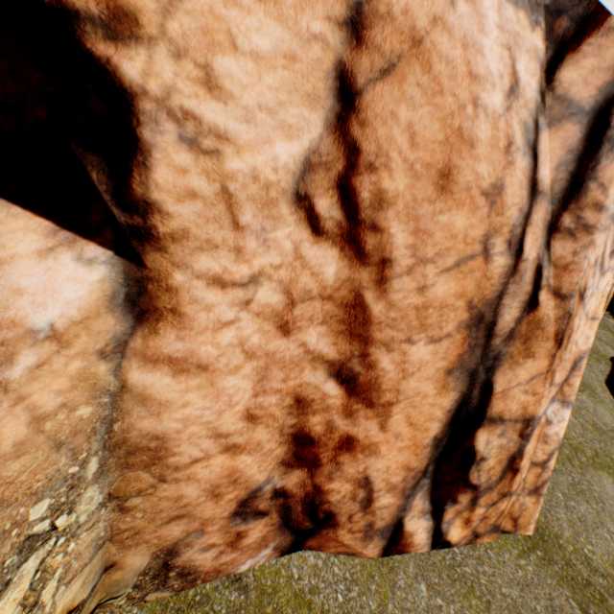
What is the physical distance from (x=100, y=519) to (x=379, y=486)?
10.5ft

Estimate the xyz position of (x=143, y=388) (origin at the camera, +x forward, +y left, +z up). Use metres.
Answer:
(2.45, 1.31, -0.65)

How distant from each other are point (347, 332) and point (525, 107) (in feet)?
10.4

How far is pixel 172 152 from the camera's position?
6.59 ft

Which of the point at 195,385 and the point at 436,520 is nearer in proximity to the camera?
the point at 195,385

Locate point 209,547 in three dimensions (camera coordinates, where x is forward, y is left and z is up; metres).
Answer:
(3.48, 1.10, -2.72)

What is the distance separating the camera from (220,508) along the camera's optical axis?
3316mm

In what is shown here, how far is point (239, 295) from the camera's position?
8.38ft

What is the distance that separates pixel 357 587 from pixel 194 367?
4147 millimetres

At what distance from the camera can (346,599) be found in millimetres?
4137

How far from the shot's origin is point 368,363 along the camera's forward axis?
3.45 m

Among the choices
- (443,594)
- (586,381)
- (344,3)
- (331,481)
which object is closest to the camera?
(344,3)

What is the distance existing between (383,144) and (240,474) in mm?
3544

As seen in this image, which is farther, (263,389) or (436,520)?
(436,520)

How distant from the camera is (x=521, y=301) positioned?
3.95 meters

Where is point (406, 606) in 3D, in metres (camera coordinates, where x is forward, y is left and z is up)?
(4.35, -1.41, -4.25)

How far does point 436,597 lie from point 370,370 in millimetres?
3952

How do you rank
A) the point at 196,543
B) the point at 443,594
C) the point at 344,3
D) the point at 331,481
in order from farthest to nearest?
the point at 443,594 → the point at 331,481 → the point at 196,543 → the point at 344,3

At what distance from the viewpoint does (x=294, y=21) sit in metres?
2.12

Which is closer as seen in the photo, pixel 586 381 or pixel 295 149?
pixel 295 149

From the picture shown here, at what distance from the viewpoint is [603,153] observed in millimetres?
3859

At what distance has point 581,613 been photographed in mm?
5137

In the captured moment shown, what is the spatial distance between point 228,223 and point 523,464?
6.17 m
